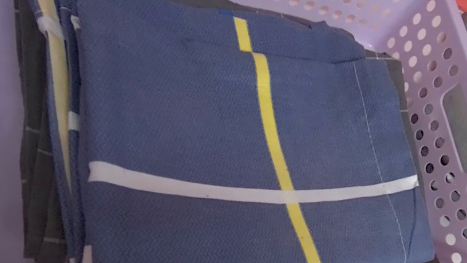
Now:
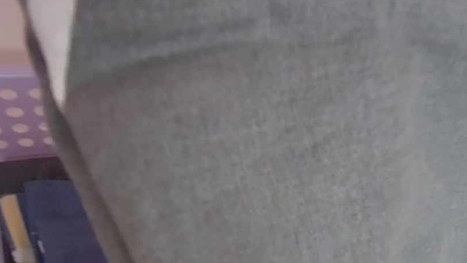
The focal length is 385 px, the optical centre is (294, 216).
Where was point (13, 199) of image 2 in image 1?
out of view
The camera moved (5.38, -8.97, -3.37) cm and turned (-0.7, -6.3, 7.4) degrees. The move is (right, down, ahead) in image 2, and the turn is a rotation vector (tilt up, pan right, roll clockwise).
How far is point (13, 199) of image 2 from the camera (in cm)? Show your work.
Same point in image 1: out of view, so can't triangulate
Depth ≈ 22.8 cm
